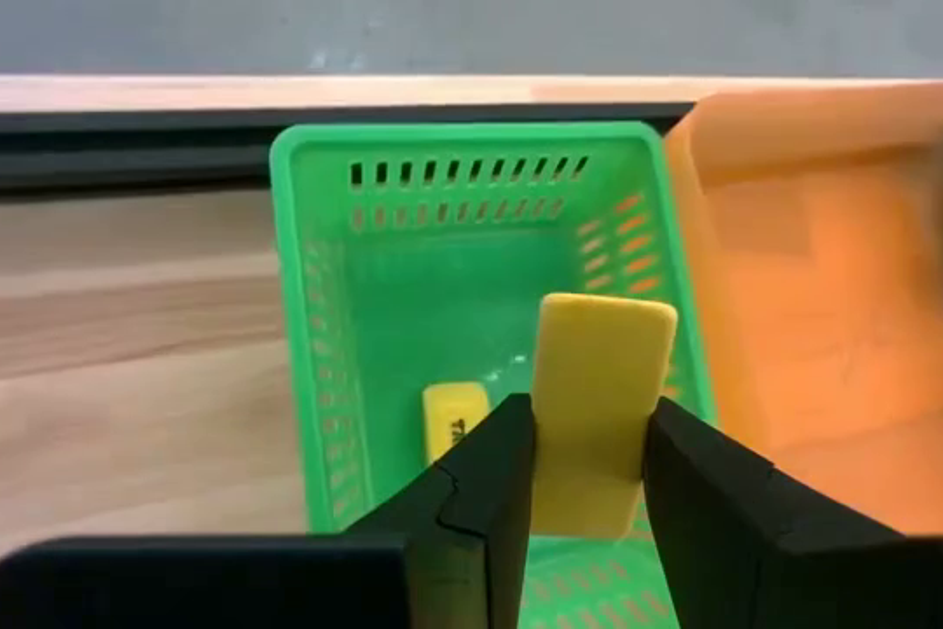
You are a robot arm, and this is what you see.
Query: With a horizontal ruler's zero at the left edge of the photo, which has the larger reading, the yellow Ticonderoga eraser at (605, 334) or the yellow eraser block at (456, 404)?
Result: the yellow Ticonderoga eraser
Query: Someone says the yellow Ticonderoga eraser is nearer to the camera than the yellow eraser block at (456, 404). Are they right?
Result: yes
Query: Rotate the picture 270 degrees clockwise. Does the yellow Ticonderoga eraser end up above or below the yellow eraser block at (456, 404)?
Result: above
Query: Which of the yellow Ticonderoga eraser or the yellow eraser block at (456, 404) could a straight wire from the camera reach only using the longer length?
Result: the yellow eraser block
